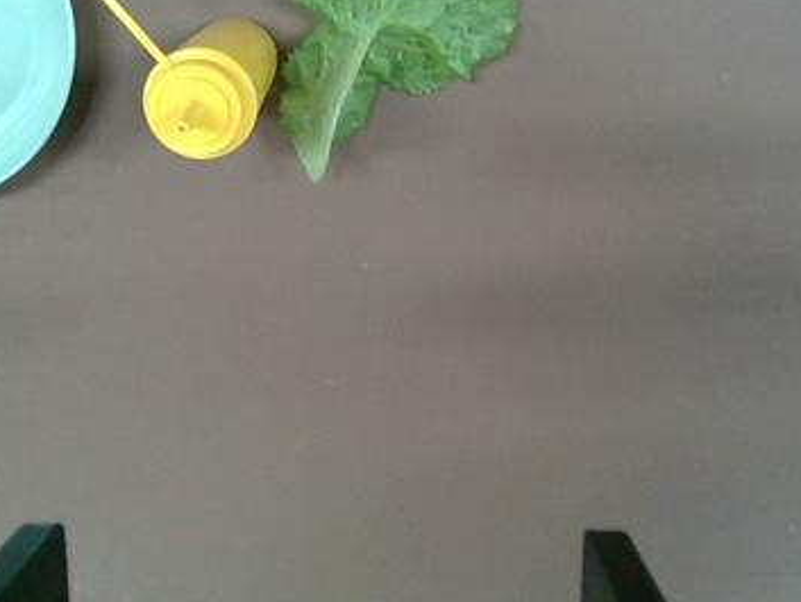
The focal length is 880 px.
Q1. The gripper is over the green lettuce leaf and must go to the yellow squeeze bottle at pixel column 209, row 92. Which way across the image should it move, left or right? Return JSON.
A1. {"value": "left"}

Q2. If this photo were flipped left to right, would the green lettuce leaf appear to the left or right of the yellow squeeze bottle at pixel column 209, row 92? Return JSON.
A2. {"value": "left"}

